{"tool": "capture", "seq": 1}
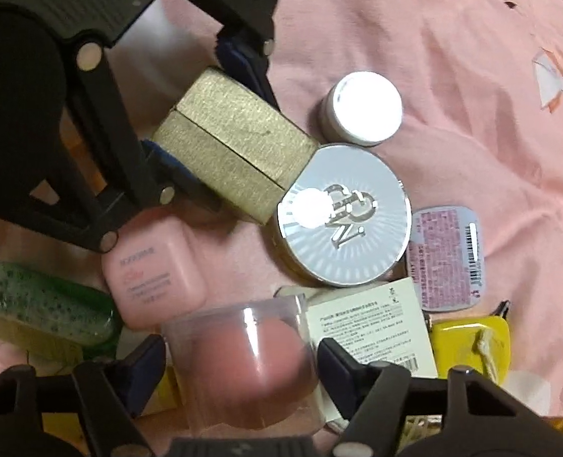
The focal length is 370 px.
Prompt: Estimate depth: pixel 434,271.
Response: Looks like 18.9 centimeters.

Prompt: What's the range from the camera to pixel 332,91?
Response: The depth is 18.0 centimeters.

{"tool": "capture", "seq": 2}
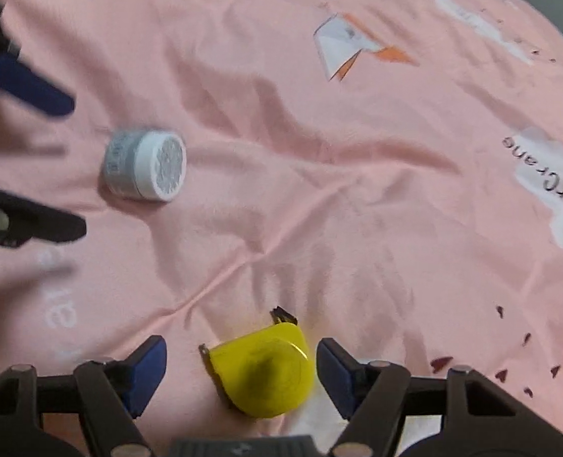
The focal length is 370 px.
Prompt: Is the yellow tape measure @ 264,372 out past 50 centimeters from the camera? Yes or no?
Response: no

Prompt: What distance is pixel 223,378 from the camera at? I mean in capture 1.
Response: Roughly 12.3 centimeters.

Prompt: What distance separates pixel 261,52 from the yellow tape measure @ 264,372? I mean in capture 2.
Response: About 20.9 centimeters.

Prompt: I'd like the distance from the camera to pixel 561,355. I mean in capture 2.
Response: I'd say 27.1 centimeters.

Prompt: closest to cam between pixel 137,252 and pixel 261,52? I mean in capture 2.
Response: Pixel 137,252, I think.

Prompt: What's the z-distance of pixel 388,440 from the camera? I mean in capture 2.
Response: Maybe 6.1 centimeters.

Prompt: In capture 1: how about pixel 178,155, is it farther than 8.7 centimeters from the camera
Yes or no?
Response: yes

